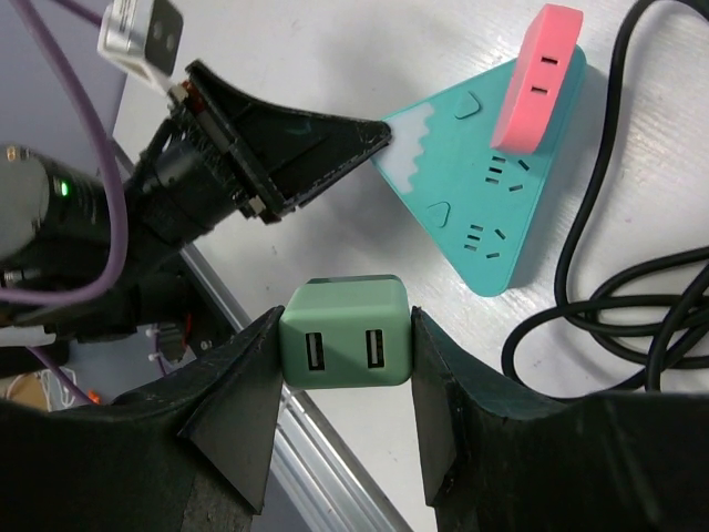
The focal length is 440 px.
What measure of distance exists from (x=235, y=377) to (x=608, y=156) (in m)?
0.23

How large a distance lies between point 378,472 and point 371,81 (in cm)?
32.5

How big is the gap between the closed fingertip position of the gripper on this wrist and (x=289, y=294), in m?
0.28

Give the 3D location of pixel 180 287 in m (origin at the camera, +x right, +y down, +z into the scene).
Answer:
(-0.214, 0.028, 0.506)

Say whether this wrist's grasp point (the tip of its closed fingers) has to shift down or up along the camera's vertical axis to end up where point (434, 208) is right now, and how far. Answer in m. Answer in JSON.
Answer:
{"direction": "up", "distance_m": 0.052}

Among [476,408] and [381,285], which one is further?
[381,285]

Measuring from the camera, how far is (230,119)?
0.851ft

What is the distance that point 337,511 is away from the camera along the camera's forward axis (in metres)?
0.40

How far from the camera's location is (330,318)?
0.13 metres

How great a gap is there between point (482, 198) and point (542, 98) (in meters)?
0.07

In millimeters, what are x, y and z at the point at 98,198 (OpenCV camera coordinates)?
(-142, -35, 231)

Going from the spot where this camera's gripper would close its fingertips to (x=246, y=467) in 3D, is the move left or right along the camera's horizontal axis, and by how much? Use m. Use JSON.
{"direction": "left", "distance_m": 0.021}

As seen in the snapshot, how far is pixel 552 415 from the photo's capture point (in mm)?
41

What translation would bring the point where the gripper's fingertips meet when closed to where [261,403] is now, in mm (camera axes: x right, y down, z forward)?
(-21, 17, -38)

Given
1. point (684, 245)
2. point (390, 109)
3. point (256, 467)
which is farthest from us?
point (390, 109)

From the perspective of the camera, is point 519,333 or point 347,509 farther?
point 347,509

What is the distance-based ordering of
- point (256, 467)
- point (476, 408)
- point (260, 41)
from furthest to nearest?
point (260, 41) > point (256, 467) > point (476, 408)

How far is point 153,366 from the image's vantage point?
60.9 centimetres

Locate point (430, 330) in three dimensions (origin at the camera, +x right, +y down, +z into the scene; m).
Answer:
(0.018, 0.018, 0.117)

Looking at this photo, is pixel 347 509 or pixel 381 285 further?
pixel 347 509

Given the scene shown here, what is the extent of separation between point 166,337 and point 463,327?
1.348 ft

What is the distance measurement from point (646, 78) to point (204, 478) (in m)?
0.28

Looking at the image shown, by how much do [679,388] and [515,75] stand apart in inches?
7.47

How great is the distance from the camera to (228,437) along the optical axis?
0.09m

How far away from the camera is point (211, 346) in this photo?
493mm

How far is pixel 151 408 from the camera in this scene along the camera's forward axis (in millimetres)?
66

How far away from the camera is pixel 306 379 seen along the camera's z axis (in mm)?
134
